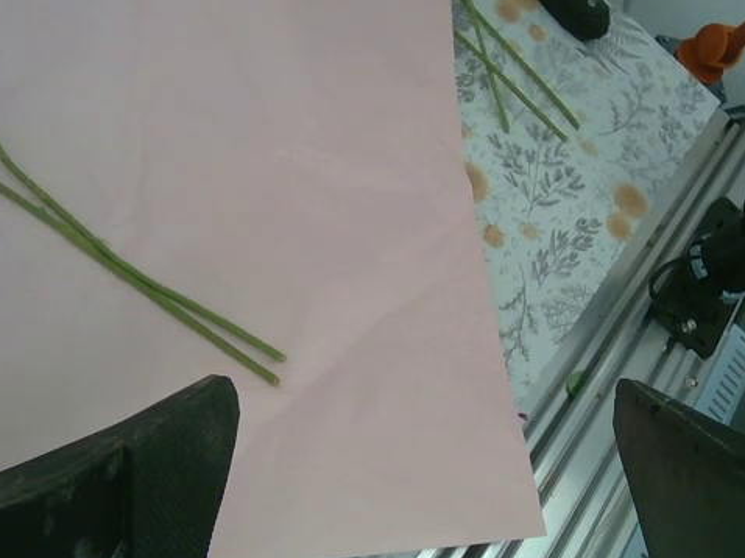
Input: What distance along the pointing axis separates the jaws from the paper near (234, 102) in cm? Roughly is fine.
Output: 34 cm
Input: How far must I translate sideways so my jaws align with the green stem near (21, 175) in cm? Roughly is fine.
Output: 25 cm left
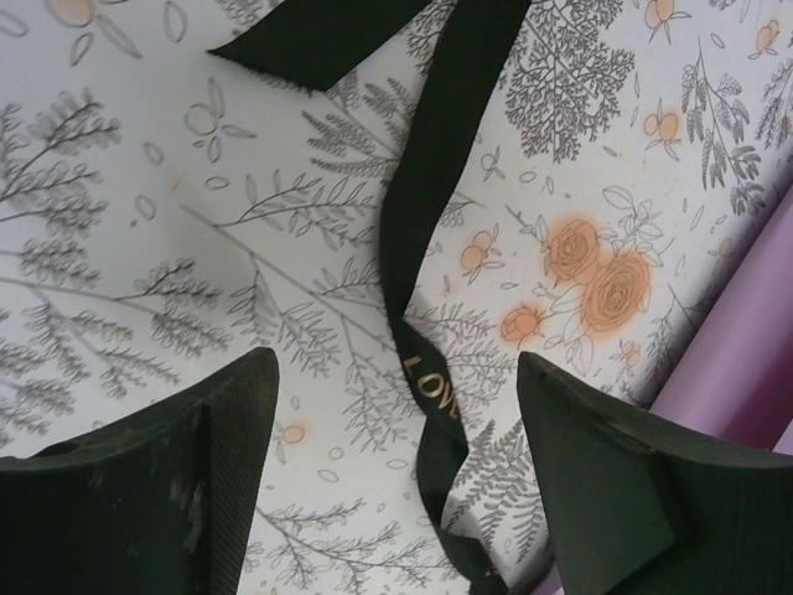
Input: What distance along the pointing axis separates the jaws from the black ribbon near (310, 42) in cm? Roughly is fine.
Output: 6 cm
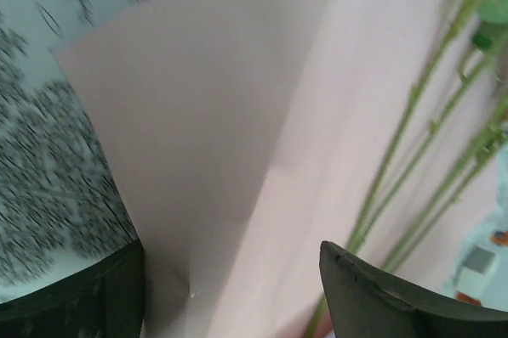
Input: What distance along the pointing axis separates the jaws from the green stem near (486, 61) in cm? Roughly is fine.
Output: 22 cm
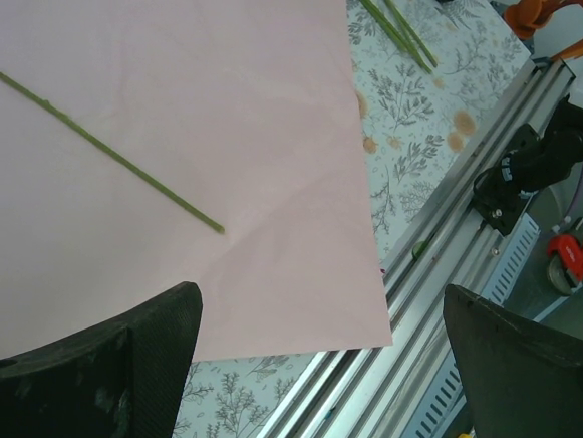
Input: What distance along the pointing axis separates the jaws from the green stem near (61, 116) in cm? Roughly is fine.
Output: 21 cm
